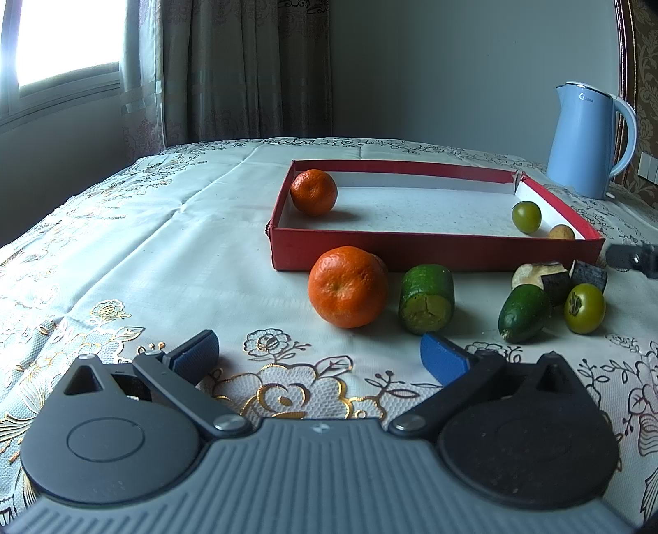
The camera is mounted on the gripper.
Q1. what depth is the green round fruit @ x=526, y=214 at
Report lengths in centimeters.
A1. ~26.5 centimeters

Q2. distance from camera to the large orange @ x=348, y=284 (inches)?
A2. ~6.2 inches

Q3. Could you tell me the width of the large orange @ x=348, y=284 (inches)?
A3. ~1.7 inches

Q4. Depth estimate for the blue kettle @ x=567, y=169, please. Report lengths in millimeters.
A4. ~451 millimeters

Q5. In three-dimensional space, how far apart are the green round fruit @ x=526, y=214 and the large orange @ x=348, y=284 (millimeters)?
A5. ~234 millimeters

